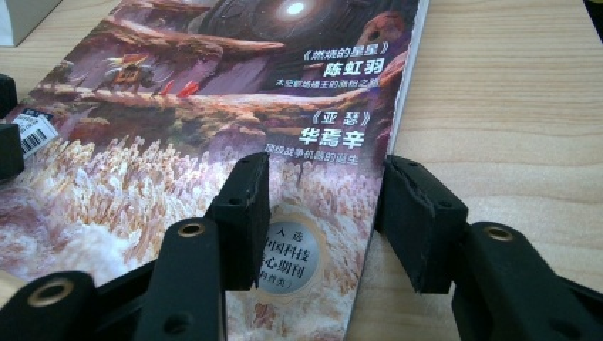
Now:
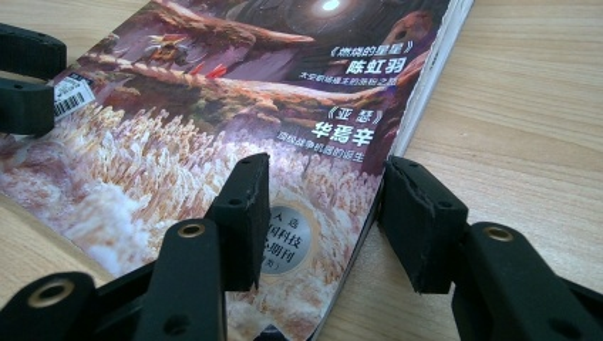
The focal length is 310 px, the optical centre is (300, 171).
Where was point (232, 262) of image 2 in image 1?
on the gripper
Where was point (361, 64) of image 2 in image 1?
moved
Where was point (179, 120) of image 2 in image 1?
moved
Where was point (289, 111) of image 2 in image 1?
moved
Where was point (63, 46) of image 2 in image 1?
moved
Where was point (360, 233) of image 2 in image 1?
moved
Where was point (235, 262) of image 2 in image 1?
on the gripper
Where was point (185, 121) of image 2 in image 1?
moved
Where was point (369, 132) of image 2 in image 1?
moved
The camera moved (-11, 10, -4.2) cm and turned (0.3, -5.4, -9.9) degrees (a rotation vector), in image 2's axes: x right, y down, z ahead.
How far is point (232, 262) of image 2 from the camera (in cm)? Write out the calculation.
Same point in image 1: it moves with the camera, so can't triangulate
Depth ≈ 7.4 cm
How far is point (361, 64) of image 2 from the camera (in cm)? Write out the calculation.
Same point in image 1: it moved, so can't triangulate
Depth ≈ 11.9 cm
